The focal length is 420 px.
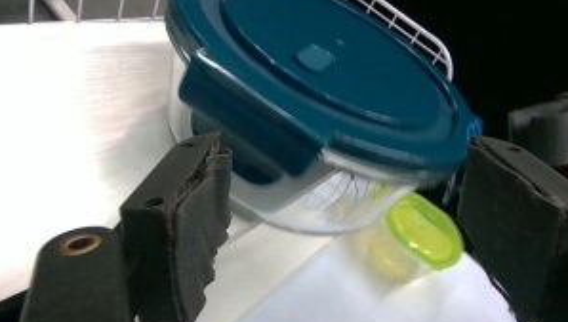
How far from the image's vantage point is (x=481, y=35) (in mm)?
1054

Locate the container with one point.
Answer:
(323, 187)

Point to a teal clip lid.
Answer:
(313, 65)

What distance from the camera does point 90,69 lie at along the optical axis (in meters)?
0.218

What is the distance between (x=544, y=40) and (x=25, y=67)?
1.105m

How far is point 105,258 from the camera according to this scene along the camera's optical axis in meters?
0.065

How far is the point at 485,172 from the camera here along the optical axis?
0.091 m

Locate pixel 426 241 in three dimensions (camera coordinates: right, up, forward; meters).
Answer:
(0.160, -0.090, 0.459)

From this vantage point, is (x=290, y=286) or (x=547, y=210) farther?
(x=290, y=286)

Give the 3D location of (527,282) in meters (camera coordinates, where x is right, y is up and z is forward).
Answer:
(0.047, -0.024, 0.078)

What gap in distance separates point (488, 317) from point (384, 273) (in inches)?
5.90

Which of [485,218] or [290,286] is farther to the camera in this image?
[290,286]

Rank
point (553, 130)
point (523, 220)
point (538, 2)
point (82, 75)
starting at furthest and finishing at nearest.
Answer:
1. point (538, 2)
2. point (82, 75)
3. point (553, 130)
4. point (523, 220)

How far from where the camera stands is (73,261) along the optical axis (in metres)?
0.064

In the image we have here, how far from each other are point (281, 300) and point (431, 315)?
0.187 m

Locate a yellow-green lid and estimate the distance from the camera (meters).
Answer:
(418, 231), 0.467 meters

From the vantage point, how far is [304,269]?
0.437 metres

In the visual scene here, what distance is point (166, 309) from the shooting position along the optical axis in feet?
0.257

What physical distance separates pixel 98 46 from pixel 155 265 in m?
0.196

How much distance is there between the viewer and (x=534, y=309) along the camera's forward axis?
0.248 ft
